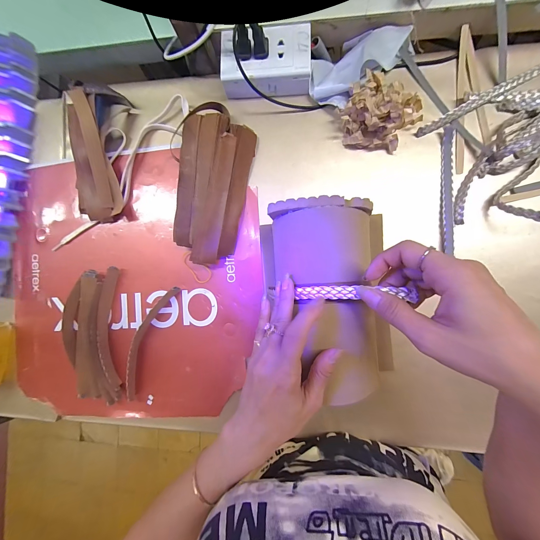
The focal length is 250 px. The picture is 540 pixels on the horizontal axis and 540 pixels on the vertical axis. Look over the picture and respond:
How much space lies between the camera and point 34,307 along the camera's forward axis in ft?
1.335

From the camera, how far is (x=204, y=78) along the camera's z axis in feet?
1.238

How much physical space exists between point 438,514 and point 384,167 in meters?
0.359

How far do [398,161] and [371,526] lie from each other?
384 mm

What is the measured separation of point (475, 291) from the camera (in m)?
0.156

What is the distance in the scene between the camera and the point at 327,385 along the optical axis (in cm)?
22.7

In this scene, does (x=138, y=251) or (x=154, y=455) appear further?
(x=154, y=455)

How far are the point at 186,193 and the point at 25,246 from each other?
30.0 cm

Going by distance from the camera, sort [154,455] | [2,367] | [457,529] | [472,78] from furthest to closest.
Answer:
[154,455] > [2,367] > [472,78] > [457,529]

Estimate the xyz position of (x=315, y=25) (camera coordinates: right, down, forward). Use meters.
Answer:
(0.060, -0.327, 0.332)

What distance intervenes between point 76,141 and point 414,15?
1.574ft

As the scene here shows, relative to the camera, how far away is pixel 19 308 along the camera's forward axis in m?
0.412

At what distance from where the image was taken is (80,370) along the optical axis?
367mm

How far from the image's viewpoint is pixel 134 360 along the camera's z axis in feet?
1.229

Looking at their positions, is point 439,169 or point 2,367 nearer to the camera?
point 439,169

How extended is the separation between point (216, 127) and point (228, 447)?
0.374 metres

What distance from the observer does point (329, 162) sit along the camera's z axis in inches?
13.83

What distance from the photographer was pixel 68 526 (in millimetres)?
1196

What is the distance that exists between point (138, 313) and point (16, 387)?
0.256 m

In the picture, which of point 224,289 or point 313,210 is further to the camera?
point 224,289

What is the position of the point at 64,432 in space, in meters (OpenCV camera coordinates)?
(-0.962, 0.759, 1.159)

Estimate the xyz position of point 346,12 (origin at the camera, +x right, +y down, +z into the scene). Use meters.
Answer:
(0.099, -0.333, 0.321)

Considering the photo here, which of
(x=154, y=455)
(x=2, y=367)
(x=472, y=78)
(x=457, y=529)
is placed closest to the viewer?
(x=457, y=529)
